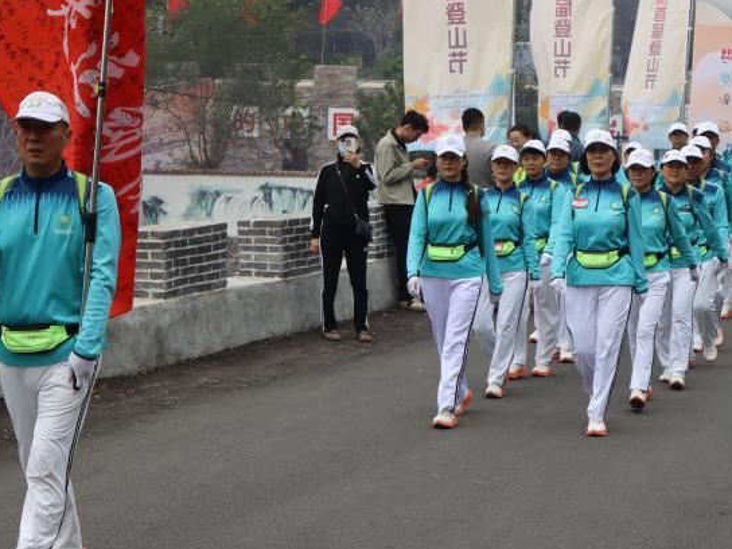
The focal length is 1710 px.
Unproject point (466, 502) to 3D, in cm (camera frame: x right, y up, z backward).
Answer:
(48, -110, -825)

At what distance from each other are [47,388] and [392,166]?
1071 centimetres

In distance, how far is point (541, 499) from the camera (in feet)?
27.3

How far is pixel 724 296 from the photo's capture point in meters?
17.7

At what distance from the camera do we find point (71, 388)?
20.9 feet

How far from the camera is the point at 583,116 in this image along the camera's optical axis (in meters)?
22.2

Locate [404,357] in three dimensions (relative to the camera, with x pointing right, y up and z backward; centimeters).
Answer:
(32, -69, -1429)

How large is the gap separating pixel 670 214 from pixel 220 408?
11.2 ft

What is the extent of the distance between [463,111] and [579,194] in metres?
5.85

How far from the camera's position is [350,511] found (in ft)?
26.3

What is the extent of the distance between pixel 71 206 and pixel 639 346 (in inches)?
239

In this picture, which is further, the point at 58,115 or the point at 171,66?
the point at 171,66

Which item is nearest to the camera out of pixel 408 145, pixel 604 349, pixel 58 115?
pixel 58 115

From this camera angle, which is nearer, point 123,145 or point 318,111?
point 123,145

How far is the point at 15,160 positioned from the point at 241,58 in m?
8.29

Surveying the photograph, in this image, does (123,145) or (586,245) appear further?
(586,245)

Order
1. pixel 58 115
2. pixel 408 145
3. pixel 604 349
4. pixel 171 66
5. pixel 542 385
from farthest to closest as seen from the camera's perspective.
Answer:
pixel 171 66
pixel 408 145
pixel 542 385
pixel 604 349
pixel 58 115

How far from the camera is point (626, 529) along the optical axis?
762 cm

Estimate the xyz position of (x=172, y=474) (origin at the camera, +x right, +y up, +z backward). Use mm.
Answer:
(-1012, -1047, -9009)

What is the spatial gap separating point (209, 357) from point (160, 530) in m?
6.40

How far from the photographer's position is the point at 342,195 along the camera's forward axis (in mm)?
15305

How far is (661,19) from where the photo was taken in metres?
27.9

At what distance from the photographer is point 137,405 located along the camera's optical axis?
1148cm
